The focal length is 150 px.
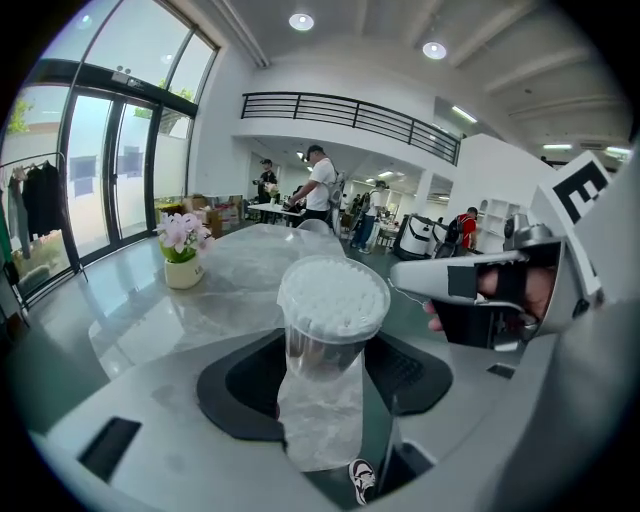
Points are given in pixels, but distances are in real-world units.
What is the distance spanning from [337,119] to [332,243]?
3.88 meters

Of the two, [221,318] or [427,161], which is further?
[427,161]

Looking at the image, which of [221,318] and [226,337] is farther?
[221,318]

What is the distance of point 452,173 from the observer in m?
3.09

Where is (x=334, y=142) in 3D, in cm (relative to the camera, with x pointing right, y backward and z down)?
(26.0, -309.2, -267.6)

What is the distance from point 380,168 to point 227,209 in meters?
4.78

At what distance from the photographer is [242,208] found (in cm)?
376.5

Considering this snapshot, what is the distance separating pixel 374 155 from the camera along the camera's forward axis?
339.8 centimetres

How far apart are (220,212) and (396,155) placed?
4284 millimetres

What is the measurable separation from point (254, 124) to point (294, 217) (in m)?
3.38

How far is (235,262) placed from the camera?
0.53 meters

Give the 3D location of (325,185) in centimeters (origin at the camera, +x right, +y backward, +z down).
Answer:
(2.3, -166.3, -81.2)

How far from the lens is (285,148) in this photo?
4234mm

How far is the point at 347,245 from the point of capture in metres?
3.48

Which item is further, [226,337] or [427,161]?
[427,161]

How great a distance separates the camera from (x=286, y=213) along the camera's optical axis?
1708 mm

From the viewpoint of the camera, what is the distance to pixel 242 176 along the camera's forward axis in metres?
4.08
